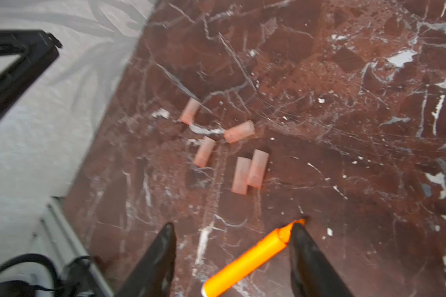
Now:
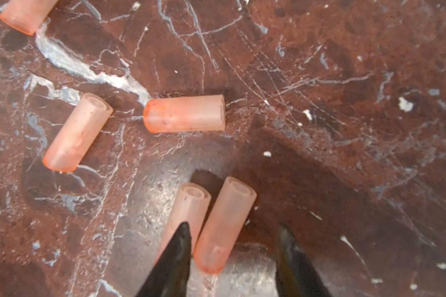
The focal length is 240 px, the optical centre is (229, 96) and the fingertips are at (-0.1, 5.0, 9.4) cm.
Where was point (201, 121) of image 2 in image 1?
[244, 133]
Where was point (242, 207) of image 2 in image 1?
[262, 158]
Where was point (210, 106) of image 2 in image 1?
[246, 125]
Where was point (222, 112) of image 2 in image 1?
[252, 127]
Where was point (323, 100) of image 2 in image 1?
[289, 110]
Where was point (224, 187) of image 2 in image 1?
[254, 153]
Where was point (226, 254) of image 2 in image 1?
[260, 179]
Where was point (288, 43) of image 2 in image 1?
[273, 95]
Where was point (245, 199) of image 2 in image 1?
[262, 154]
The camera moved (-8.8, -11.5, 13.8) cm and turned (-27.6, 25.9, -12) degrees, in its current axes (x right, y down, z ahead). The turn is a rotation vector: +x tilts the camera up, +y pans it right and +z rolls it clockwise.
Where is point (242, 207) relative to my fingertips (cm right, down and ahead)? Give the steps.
In image 1: (262, 158)
Lens distortion: small
Without the rotation = (262, 158) rotated by (27.6, -25.9, 12) degrees = (148, 33)
Parallax in y = 33 - 207 = -174 px
Pixels from centre = 33 - 96 = -63 px
Depth = (focal length * move down - pixels from centre * move ahead) / parallax = (240 * (-11.5) - (-63) * 13.8) / (-174) = (-2760 - (-869.4)) / (-174) = -1890.6 / (-174) = 10.9 cm
Right of the camera ~ 0.6 cm
Down from the camera ~ 4.7 cm
From the fingertips = (right, down, depth) - fingertips = (0.6, 4.7, 10.9) - (-0.1, 5.0, 9.4) = (0.7, -0.3, 1.5) cm
Would closing now pinch that exact spot? maybe
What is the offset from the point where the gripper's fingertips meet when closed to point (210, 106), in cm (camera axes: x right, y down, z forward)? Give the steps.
In image 1: (246, 125)
Lens distortion: small
Without the rotation = (246, 125) rotated by (27.6, -25.9, 12) degrees = (135, -8)
Parallax in y = -8 - 106 = -114 px
Pixels from centre = -8 - 96 = -104 px
Depth = (focal length * move down - pixels from centre * move ahead) / parallax = (240 * (-11.5) - (-104) * 13.8) / (-114) = (-2760 - (-1435.2)) / (-114) = -1324.8 / (-114) = 11.6 cm
Right of the camera = (x - centre x) * depth / focal length = (210 - 229) * 11.6 / 240 = -0.9 cm
Down from the camera = (y - centre y) * depth / focal length = (106 - 96) * 11.6 / 240 = 0.5 cm
From the fingertips = (right, down, depth) - fingertips = (-0.9, 0.5, 11.6) - (-0.1, 5.0, 9.4) = (-0.8, -4.5, 2.2) cm
Would closing now pinch that exact spot? no
